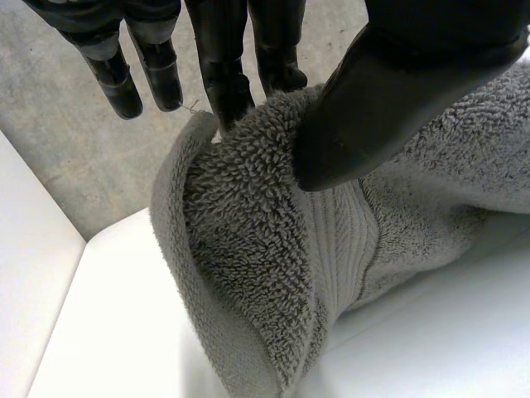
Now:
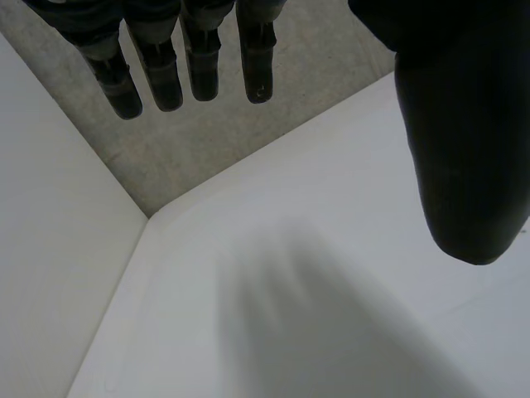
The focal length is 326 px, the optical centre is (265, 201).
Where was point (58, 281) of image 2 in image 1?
[1, 312]
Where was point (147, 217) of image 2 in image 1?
[85, 240]
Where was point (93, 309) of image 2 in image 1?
[35, 338]
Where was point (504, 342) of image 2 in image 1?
[379, 357]
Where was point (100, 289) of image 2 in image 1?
[42, 318]
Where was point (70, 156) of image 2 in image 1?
[9, 179]
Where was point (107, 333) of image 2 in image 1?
[53, 362]
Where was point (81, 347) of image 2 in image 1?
[25, 377]
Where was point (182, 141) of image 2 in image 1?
[127, 168]
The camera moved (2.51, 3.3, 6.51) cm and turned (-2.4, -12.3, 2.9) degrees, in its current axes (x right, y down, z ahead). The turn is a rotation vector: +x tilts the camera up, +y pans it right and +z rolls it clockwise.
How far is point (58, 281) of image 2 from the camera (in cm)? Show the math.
In image 1: (1, 312)
Lens distortion: small
Without the rotation = (1, 312) rotated by (2.4, 12.3, -2.9) degrees = (108, 294)
Disparity in x = 108 - 58 = 50 px
Pixels from centre = 108 - 265 = -157 px
Depth = (focal length × move right - pixels from centre × move ahead) / disparity = (326 × 2.51 - (-157) × 6.51) / 50 = (818.26 - (-1022.07)) / 50 = 1840.33 / 50 = 36.8 cm
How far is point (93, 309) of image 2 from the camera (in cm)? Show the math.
In image 1: (35, 338)
Lens distortion: small
Without the rotation = (35, 338) rotated by (2.4, 12.3, -2.9) degrees = (136, 316)
Disparity in x = 136 - 93 = 43 px
Pixels from centre = 136 - 265 = -129 px
Depth = (focal length × move right - pixels from centre × move ahead) / disparity = (326 × 2.51 - (-129) × 6.51) / 43 = (818.26 - (-839.79)) / 43 = 1658.05 / 43 = 38.6 cm
